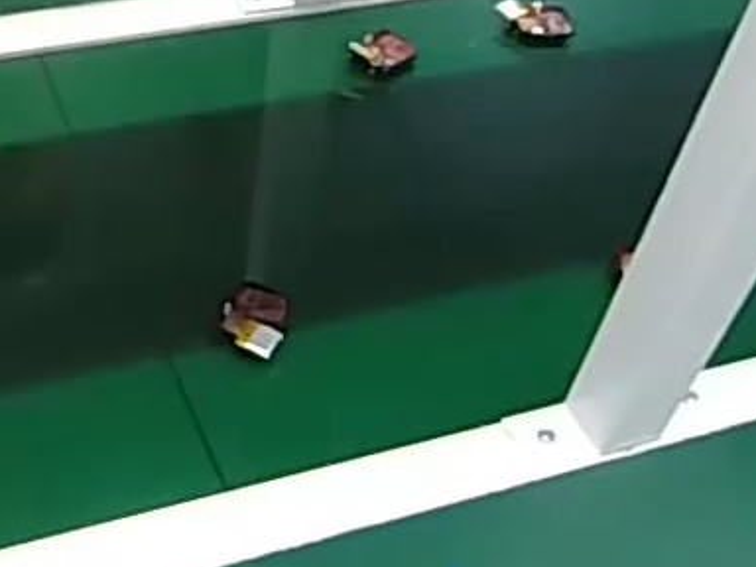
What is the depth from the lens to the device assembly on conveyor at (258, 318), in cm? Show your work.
Edge pixels: (254, 283), (254, 360)
Physical size across the line of sight ~ 4.4 cm
Size in the image = 360 - 283 = 77 px
Focal length ~ 1160 px
Distance = focal length * physical size / size in the image = 1160 * 4.4 / 77 = 66.3 cm
